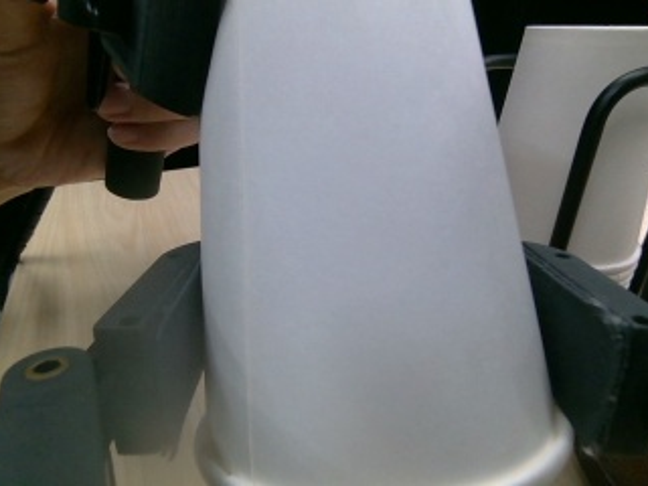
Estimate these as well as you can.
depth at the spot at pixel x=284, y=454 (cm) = 6
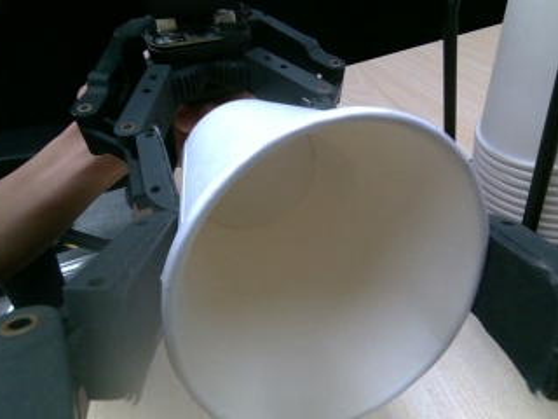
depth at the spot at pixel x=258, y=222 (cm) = 13
